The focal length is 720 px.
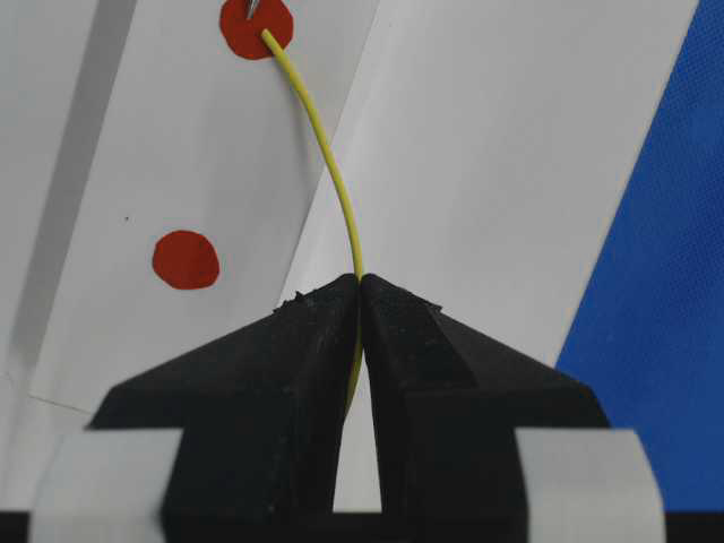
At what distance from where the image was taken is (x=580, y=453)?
6.8 centimetres

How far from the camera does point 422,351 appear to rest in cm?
9.9

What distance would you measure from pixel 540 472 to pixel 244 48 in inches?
5.21

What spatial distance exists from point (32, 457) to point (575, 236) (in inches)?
6.79

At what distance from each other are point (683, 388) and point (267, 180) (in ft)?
0.506

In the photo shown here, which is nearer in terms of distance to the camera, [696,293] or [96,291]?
[96,291]

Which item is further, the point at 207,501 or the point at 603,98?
the point at 603,98

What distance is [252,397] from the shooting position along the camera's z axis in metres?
0.074

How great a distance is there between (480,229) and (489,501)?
152 mm

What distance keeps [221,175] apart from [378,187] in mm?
47

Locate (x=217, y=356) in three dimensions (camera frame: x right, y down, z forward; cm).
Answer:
(-1.7, 1.1, 9.1)

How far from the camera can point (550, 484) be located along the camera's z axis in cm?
6.5

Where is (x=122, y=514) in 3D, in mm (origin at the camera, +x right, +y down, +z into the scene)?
(-20, 22, 62)

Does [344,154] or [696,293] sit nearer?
[344,154]

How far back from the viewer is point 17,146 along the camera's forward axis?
18.7cm

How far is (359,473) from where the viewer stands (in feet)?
0.746

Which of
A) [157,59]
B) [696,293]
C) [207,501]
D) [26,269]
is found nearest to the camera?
[207,501]

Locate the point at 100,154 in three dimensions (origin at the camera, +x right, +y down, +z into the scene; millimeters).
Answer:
(-60, -27, 174)

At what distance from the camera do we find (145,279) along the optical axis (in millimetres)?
183

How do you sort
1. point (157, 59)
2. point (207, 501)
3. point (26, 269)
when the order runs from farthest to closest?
point (26, 269) > point (157, 59) > point (207, 501)

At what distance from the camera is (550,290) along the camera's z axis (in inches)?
8.55

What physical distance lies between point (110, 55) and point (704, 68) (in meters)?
0.167

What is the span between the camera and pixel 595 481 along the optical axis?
6.5cm
